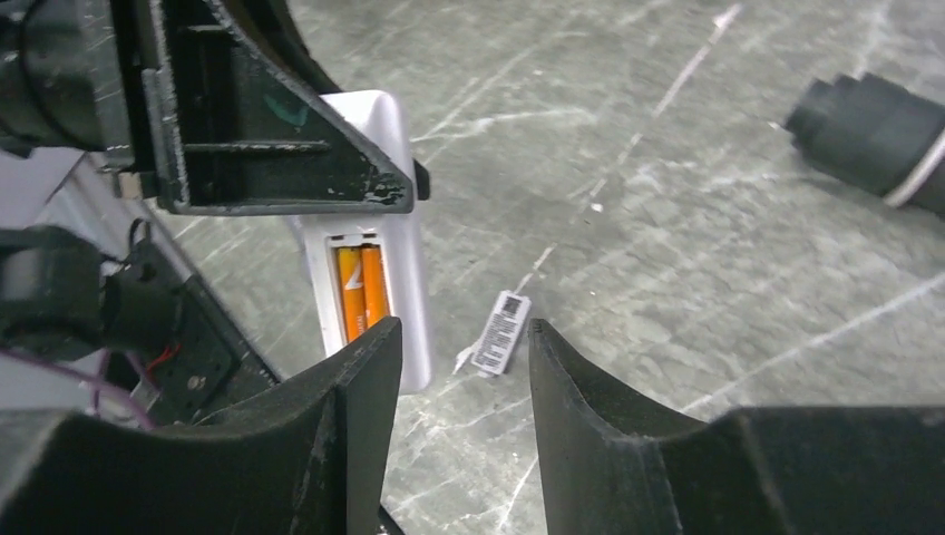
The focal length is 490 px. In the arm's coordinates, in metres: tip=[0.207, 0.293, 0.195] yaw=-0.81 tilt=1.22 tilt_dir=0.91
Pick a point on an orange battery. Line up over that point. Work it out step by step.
Orange battery: at (376, 289)
Going straight down, the gripper lands at: (580, 379)
Gap right in the picture ≈ -0.054 m
Gap up in the picture ≈ 0.025 m
Picture right, in the arm's axes = (cos(yaw), sin(yaw)) = (cos(-0.81), sin(-0.81)) = (0.689, -0.724)
Picture up, in the arm's axes = (-sin(yaw), cos(yaw)) = (0.724, 0.689)
Move = gap right * picture right + gap up * picture up = -0.054 * (0.689, -0.724) + 0.025 * (0.724, 0.689) = (-0.019, 0.056) m
Goal = tip + move = (0.207, 0.293) + (-0.019, 0.056) = (0.188, 0.349) m
Length of the move = sqrt((-0.019)^2 + 0.056^2) = 0.059 m
Lined up before moving (within 0.02 m)? 0.059 >= 0.02, so no
